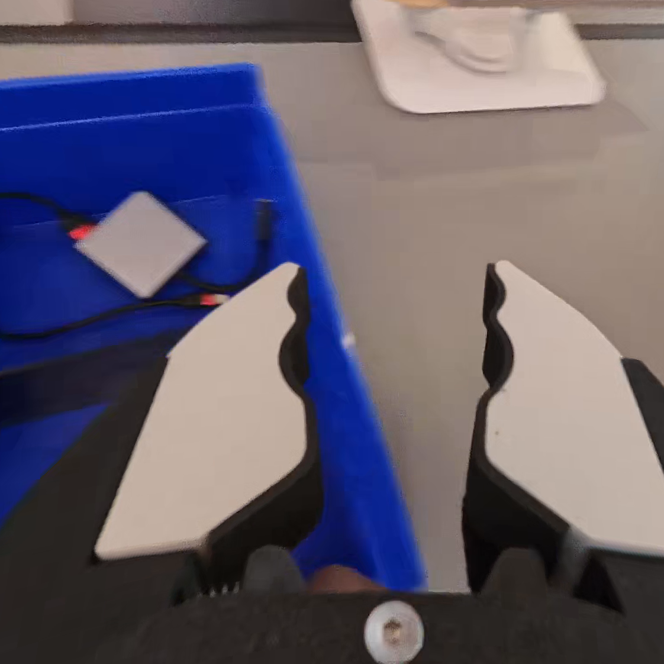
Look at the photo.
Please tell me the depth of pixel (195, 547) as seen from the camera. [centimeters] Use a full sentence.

Pixel (195, 547) has a depth from the camera of 6.6 cm.

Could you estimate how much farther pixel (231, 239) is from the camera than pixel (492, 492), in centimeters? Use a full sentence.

Seen from the camera, pixel (231, 239) lies further off than pixel (492, 492) by about 28.0 cm.

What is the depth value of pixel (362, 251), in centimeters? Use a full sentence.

The range from the camera to pixel (362, 251) is 35.4 cm.

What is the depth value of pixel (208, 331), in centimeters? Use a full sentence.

The distance between the lens and pixel (208, 331) is 10.3 cm.

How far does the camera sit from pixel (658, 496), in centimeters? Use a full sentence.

The range from the camera to pixel (658, 496) is 6.2 cm.

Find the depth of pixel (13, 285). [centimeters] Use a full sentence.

From where the picture was taken, pixel (13, 285) is about 33.2 cm away.

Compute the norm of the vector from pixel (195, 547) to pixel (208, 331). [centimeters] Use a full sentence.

Between pixel (195, 547) and pixel (208, 331), the distance is 4.7 cm.

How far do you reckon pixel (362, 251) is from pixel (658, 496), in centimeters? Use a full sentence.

A straight line from pixel (362, 251) to pixel (658, 496) would be 30.5 cm long.

